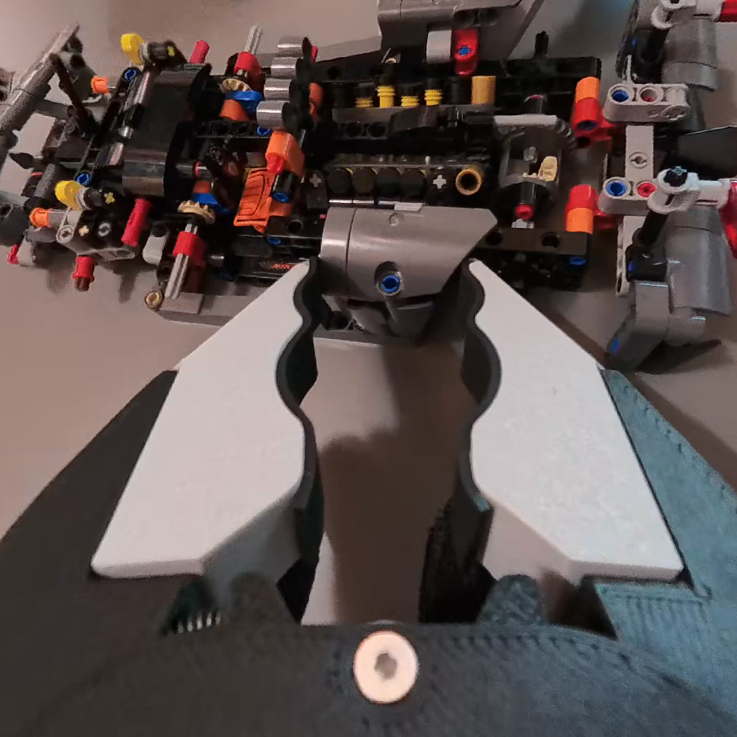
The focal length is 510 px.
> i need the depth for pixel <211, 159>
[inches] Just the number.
7
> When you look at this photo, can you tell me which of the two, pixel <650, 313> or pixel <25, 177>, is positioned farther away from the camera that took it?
pixel <25, 177>
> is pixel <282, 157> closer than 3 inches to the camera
No.
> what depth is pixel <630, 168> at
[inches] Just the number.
6
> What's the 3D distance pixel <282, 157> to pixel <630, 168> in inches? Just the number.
4
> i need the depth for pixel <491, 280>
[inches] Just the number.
5
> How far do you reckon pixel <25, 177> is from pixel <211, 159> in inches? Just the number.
5
